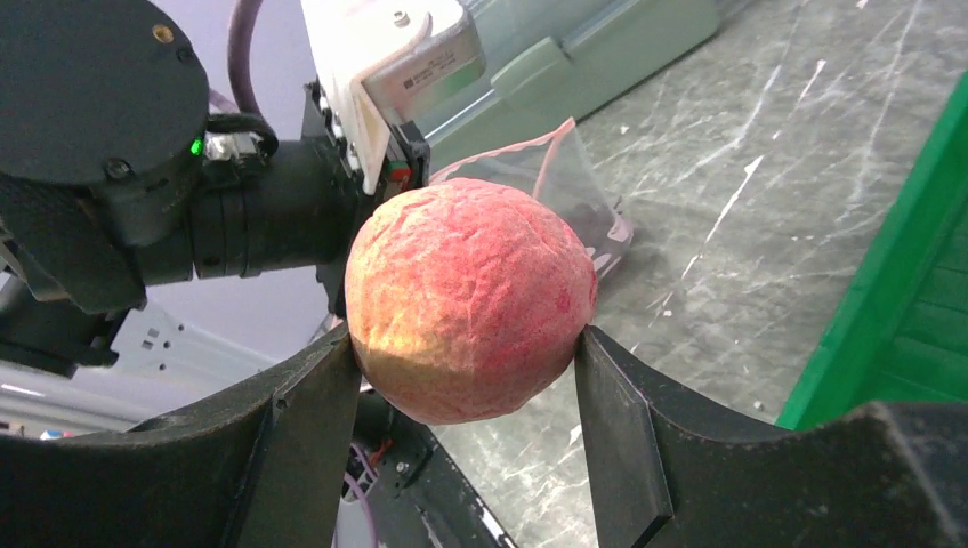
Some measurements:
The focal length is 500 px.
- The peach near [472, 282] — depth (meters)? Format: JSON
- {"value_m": 0.119}
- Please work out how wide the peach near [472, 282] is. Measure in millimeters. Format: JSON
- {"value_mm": 69}
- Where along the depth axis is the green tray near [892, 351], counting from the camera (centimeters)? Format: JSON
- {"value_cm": 33.5}
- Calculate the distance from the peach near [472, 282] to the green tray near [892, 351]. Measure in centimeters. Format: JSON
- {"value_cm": 35.6}
